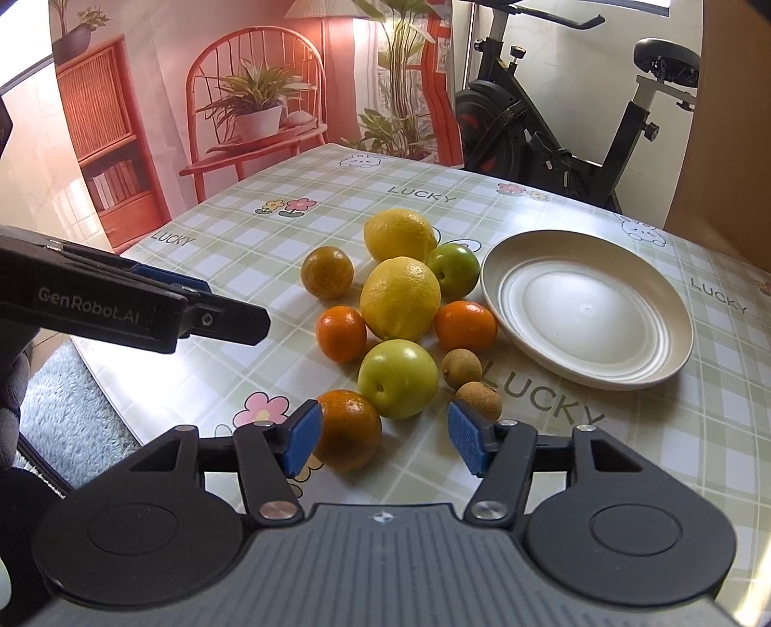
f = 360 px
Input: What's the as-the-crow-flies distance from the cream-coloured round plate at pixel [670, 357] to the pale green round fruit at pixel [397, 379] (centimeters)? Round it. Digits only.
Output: 21
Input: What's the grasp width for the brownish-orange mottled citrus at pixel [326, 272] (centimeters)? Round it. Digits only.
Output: 4
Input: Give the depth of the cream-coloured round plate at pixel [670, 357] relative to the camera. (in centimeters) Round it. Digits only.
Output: 21
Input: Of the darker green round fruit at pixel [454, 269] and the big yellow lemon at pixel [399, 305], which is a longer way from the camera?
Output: darker green round fruit
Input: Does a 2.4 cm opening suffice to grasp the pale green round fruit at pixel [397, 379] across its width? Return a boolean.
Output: false
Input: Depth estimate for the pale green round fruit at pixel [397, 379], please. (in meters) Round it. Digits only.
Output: 0.19
